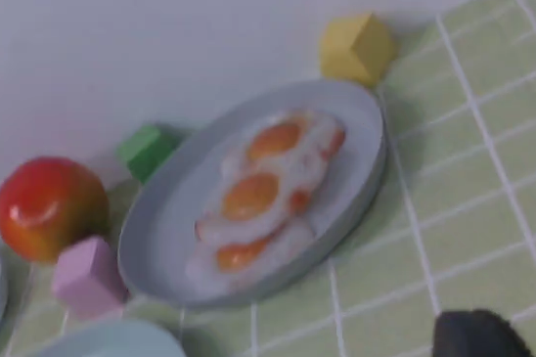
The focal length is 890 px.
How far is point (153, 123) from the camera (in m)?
0.652
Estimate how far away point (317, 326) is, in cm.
43.4
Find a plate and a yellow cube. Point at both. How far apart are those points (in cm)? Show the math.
Plate: pixel (157, 231), depth ≈ 58.3 cm
Yellow cube: pixel (358, 42), depth ≈ 55.6 cm
Offset in the image plane ≈ 17.5 cm
Depth offset = 58.3 - 55.6 = 2.7 cm
Total distance = √(offset in the image plane² + depth offset²) = √(17.5² + 2.7²) = 17.7 cm
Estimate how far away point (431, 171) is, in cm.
47.1
